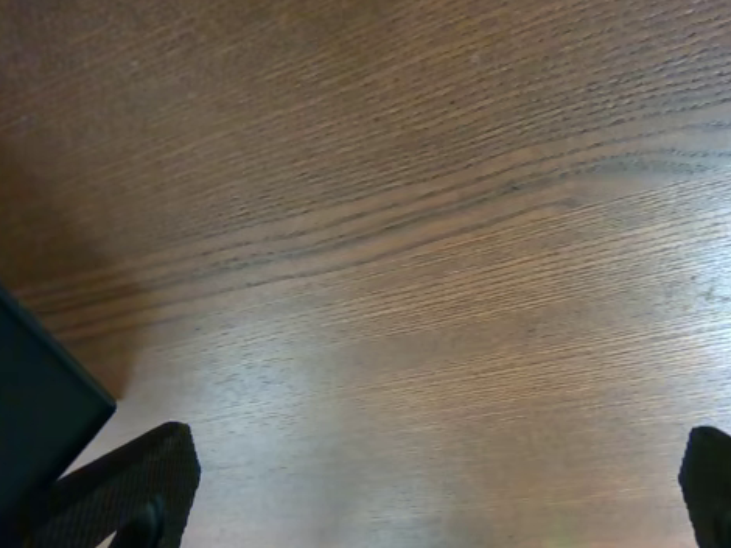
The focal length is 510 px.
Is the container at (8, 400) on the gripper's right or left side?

left

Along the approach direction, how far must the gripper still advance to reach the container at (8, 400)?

around 0.121 m

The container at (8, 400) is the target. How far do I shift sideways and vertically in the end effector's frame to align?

0.210 m left and 0.089 m down

